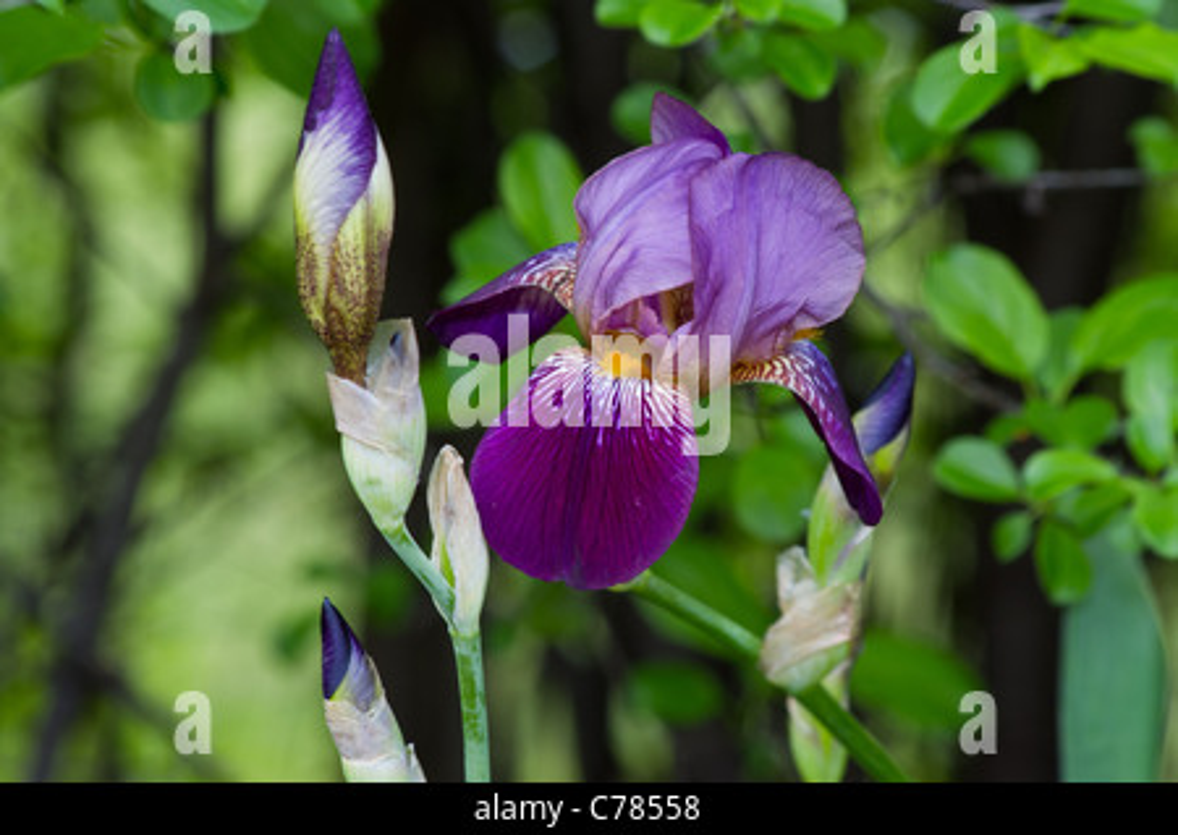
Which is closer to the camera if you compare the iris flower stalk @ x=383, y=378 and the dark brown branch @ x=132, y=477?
iris flower stalk

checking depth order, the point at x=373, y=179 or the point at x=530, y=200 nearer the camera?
point at x=373, y=179

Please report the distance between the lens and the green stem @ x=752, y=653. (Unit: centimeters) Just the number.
47.5

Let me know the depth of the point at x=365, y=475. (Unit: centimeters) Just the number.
43.7

